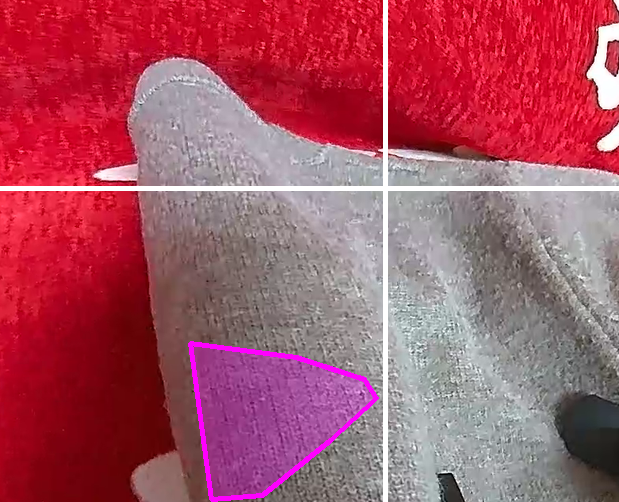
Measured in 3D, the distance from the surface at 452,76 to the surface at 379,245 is 0.174 m.
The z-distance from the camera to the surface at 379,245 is 0.156 m.
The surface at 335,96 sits 0.284 m from the camera.
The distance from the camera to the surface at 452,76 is 0.278 m.
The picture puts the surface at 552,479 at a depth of 0.109 m.
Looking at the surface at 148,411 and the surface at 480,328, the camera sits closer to the surface at 480,328.
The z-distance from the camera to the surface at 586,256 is 0.153 m.
